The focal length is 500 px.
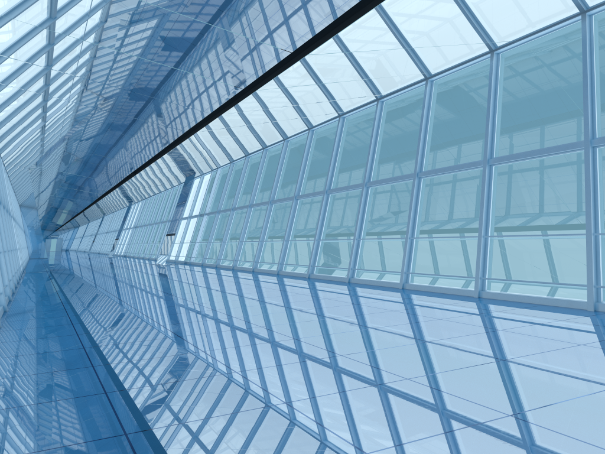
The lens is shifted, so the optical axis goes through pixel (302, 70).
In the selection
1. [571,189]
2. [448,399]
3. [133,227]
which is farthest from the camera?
[571,189]

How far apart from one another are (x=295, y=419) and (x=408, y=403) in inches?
29.8

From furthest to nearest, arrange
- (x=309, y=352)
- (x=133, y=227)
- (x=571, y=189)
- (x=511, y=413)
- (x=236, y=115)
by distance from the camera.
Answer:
(x=571, y=189) > (x=133, y=227) > (x=236, y=115) > (x=309, y=352) > (x=511, y=413)

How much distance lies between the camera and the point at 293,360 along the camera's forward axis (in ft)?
14.5

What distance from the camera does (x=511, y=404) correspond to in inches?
123

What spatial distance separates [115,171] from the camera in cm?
1923

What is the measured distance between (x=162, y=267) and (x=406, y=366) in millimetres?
19289

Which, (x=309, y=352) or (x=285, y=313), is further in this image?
(x=285, y=313)

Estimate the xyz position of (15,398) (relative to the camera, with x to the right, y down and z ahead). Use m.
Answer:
(-2.08, 2.37, 3.62)

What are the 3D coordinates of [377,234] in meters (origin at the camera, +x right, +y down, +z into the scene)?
(6.12, 13.37, 40.97)

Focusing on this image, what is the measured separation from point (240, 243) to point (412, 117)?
109 feet

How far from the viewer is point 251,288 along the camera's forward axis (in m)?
11.0

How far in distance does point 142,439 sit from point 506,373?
2.66m

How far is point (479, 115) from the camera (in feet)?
175

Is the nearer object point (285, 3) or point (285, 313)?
point (285, 3)

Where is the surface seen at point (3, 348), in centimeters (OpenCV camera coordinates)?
(-325, 301, 543)

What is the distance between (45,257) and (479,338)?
2123 centimetres

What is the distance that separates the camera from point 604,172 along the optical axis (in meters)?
54.6

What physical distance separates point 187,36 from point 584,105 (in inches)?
241

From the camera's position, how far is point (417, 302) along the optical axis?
7845 millimetres

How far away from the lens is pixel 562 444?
252 centimetres

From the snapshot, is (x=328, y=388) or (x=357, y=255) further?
(x=357, y=255)

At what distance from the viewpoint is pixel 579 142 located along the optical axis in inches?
300
